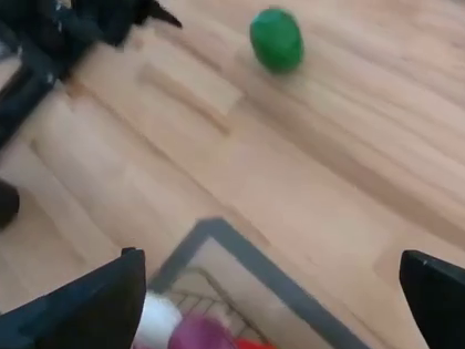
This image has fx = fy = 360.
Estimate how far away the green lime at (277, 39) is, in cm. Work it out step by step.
Actual size: about 6.1 cm
Edges: (252, 46), (300, 34)
Apparent size = sqrt((300 - 252)^2 + (46 - 34)^2) = 49 px
Distance from the camera = focal length * actual size / apparent size = 360 * 6.1 / 49 = 44.8 cm
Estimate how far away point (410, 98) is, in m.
0.423
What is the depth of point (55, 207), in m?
0.537
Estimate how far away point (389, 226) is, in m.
0.392
